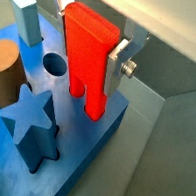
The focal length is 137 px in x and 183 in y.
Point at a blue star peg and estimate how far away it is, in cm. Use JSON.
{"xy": [31, 121], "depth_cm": 10.8}
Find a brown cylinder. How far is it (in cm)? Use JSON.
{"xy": [2, 70], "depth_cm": 13.1}
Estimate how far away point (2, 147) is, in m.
0.147
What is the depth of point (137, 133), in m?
0.218
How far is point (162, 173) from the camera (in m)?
0.159
